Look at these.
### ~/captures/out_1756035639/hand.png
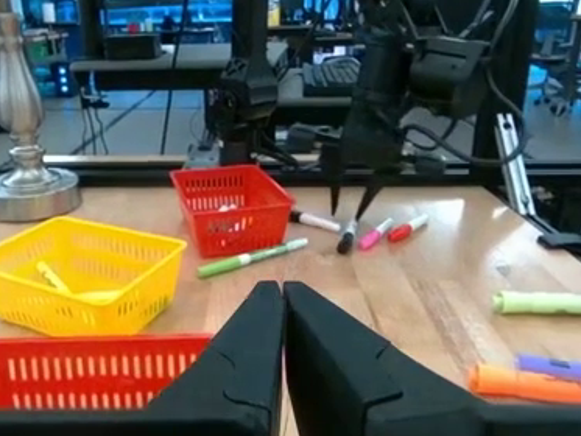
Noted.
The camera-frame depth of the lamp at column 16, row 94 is 58.8 cm.
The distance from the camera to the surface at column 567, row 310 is 45.6 cm.
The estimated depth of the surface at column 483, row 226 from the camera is 63.8 cm.
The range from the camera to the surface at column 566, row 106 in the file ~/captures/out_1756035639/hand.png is 461.3 cm.
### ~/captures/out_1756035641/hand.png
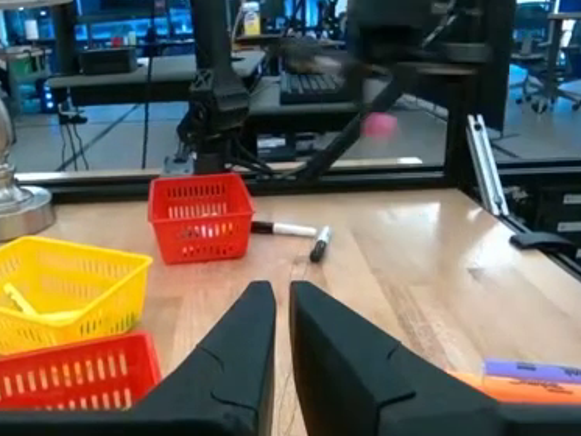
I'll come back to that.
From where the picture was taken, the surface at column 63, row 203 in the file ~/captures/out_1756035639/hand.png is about 63.2 cm away.
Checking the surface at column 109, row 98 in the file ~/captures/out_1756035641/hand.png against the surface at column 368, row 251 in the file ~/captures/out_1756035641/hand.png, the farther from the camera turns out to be the surface at column 109, row 98 in the file ~/captures/out_1756035641/hand.png.
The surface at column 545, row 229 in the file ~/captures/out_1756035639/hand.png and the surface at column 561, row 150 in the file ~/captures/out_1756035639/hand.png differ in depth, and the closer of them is the surface at column 545, row 229 in the file ~/captures/out_1756035639/hand.png.
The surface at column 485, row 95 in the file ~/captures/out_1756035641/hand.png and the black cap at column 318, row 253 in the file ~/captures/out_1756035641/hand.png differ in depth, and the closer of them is the black cap at column 318, row 253 in the file ~/captures/out_1756035641/hand.png.
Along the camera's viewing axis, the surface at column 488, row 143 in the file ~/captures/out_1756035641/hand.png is 72.2 cm out.
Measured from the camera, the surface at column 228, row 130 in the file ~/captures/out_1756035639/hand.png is 71.6 cm away.
